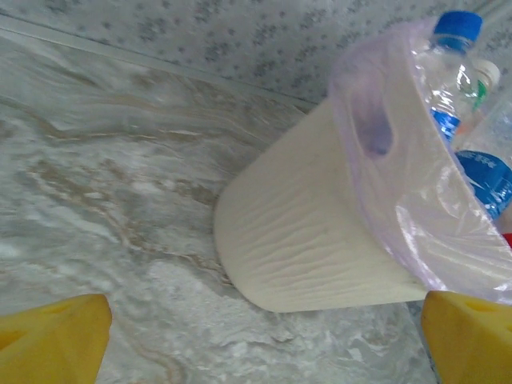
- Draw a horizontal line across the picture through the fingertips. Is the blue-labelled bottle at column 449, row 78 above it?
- yes
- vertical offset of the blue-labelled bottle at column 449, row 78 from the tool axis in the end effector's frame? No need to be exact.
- up by 5 cm
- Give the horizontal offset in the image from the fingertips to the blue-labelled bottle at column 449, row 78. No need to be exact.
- right by 14 cm
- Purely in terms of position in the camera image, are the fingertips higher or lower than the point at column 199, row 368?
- higher
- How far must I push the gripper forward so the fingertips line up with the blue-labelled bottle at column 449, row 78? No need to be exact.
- 19 cm
